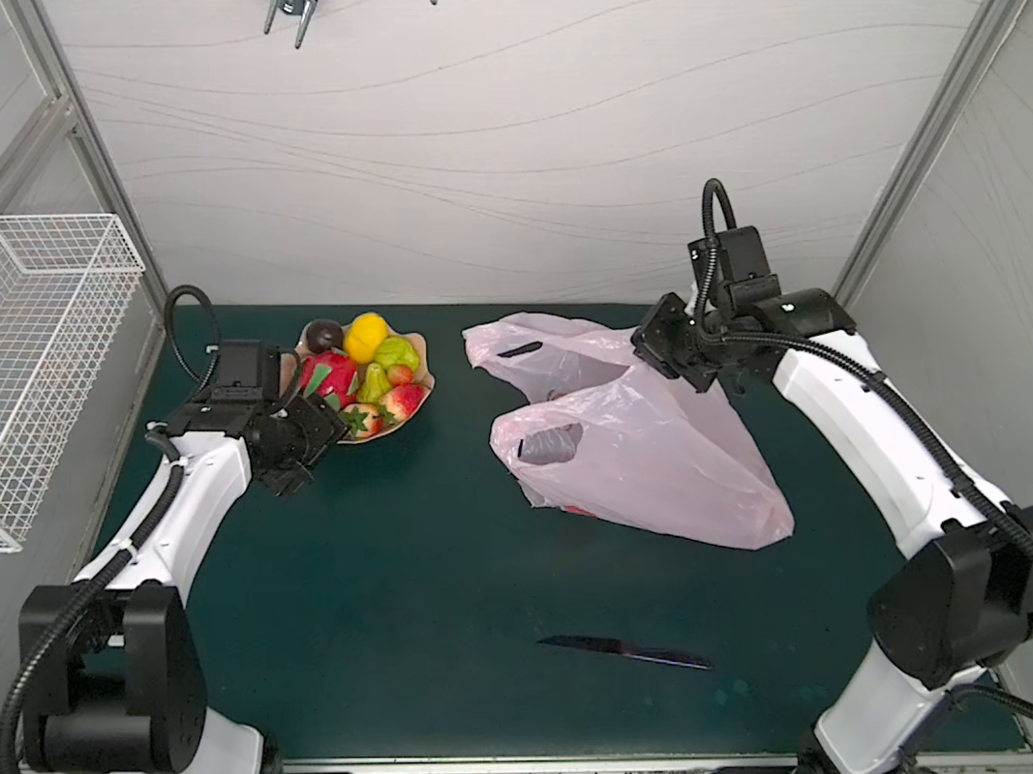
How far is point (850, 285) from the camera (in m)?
1.222
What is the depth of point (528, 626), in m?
0.887
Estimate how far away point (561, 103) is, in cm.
98.2
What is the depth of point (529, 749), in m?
0.791
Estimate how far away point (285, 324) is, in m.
1.141
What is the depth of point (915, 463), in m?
0.502
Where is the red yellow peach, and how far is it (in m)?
(408, 396), 1.030 m
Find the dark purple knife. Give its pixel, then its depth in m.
(637, 651), 0.869 m
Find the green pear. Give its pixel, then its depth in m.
(374, 389), 1.044 m
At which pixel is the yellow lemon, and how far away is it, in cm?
(367, 334), 109.6 cm
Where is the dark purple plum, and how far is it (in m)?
(323, 336), 1.091 m
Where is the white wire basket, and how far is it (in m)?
(21, 312), 0.789 m
